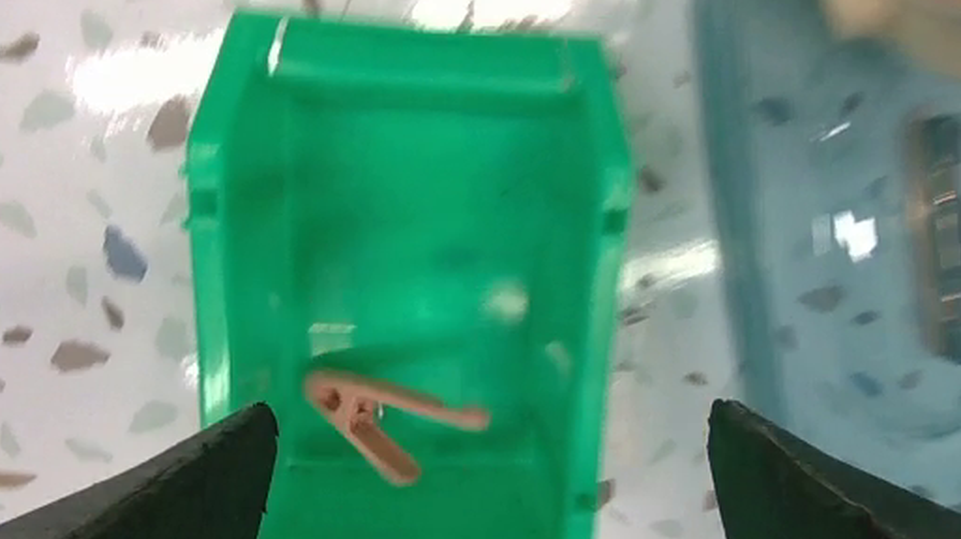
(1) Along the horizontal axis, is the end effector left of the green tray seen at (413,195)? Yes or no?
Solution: No.
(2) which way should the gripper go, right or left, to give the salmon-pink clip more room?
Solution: Right.
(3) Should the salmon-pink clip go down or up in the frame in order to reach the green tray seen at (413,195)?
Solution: Up.
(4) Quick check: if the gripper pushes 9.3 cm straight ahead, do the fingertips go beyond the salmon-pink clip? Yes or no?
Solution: Yes.
